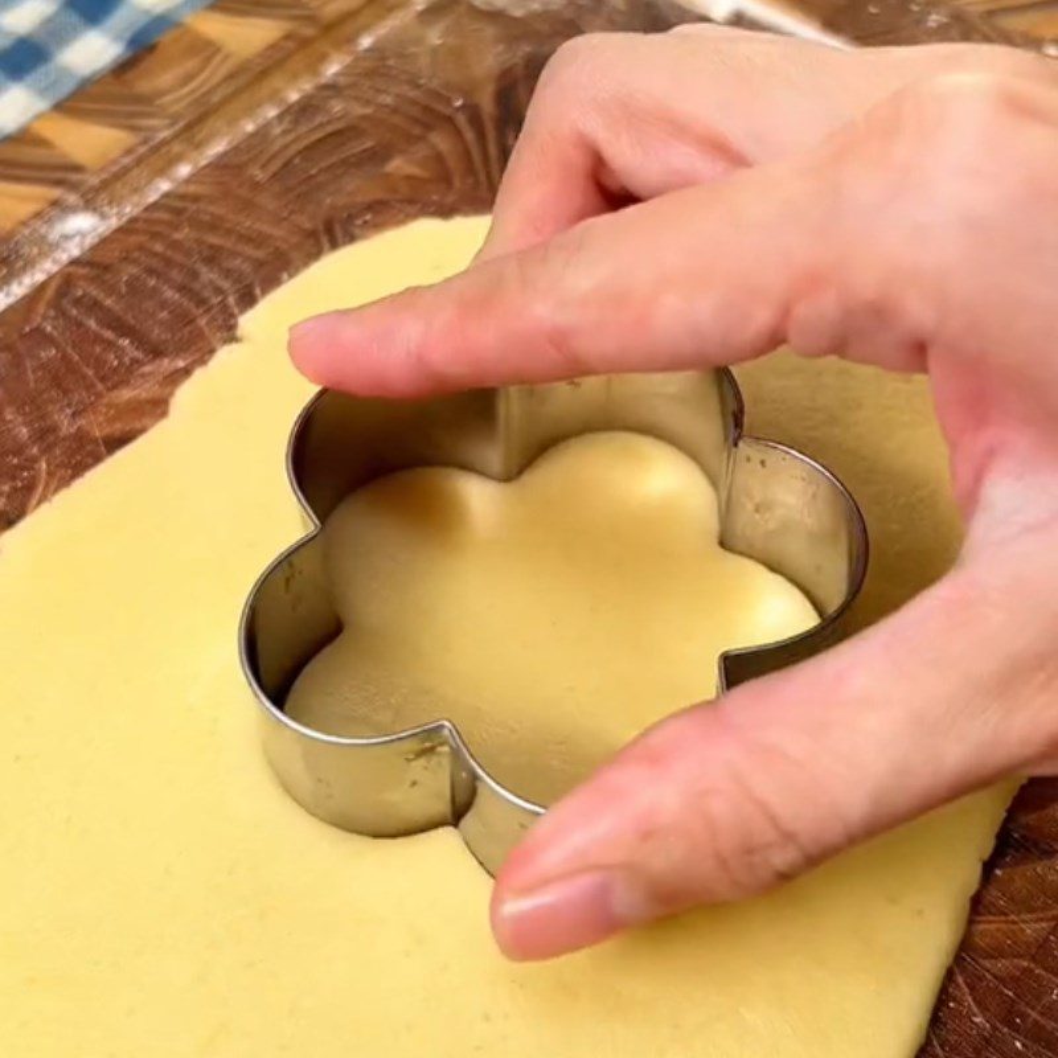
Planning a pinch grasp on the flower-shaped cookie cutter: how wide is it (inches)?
approx. 2.8 inches

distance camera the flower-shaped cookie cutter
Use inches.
approx. 11.3 inches

